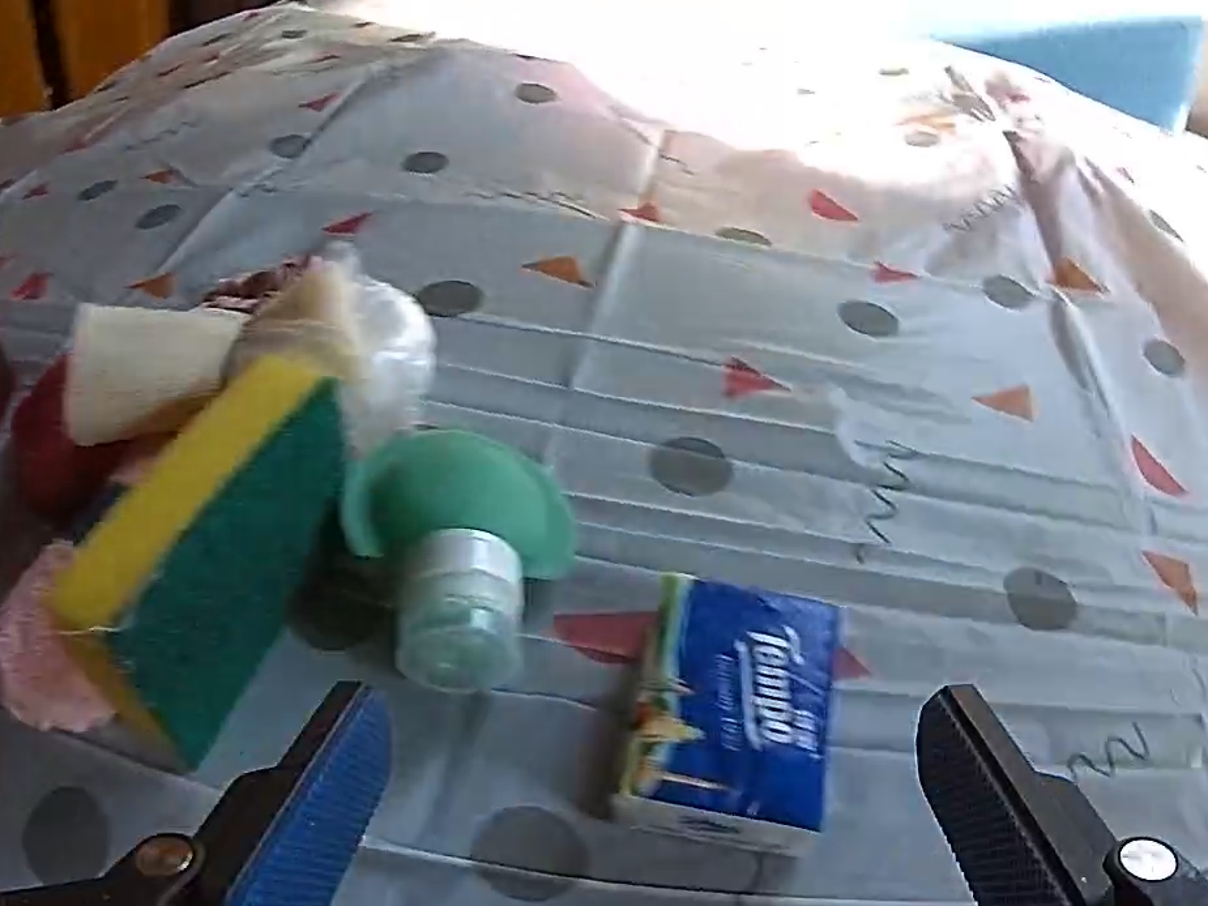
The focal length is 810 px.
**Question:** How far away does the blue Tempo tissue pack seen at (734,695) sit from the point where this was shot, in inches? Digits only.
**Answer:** 8.2

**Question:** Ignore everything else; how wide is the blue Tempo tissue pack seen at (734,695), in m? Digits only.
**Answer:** 0.052

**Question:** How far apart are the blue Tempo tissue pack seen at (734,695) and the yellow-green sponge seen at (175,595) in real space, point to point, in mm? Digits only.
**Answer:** 145

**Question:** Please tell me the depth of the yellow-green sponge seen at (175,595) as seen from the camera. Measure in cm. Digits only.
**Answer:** 16.8

